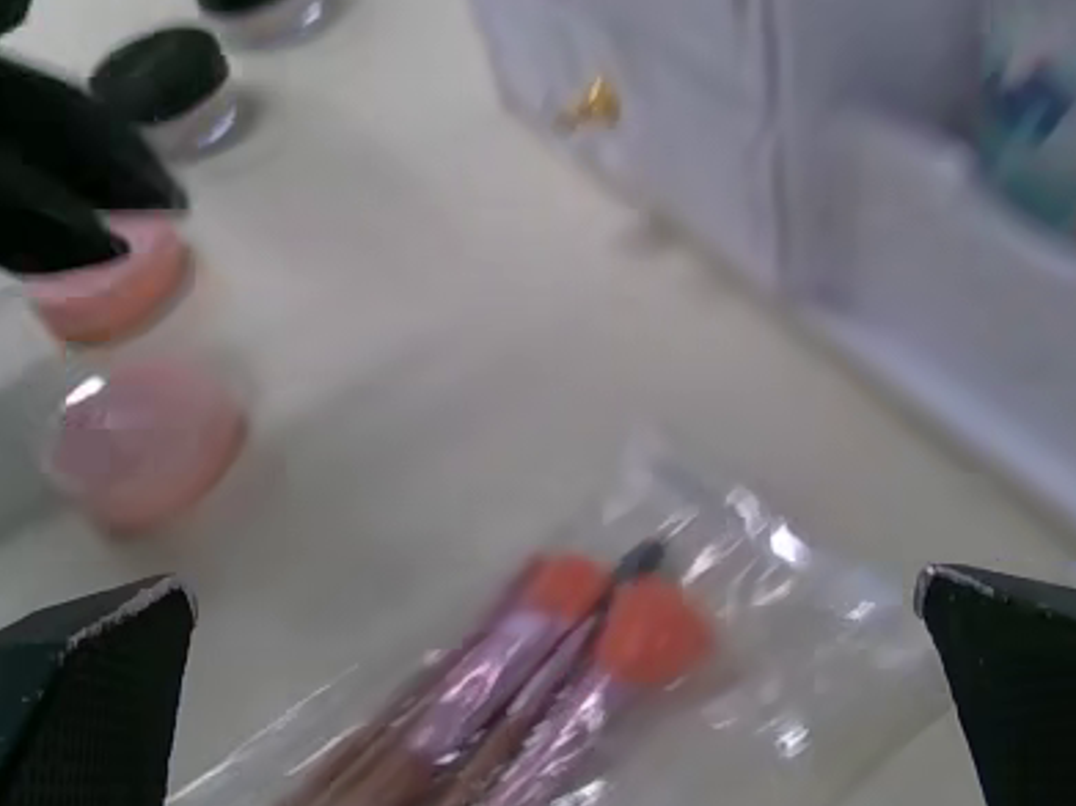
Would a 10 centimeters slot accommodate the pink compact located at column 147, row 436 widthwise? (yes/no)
yes
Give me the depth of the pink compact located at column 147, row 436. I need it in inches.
11.4 inches
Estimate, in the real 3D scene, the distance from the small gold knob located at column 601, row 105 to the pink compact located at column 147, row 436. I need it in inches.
5.8 inches
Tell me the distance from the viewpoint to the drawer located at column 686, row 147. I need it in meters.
0.261 meters
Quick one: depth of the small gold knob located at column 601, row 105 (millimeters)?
284 millimeters
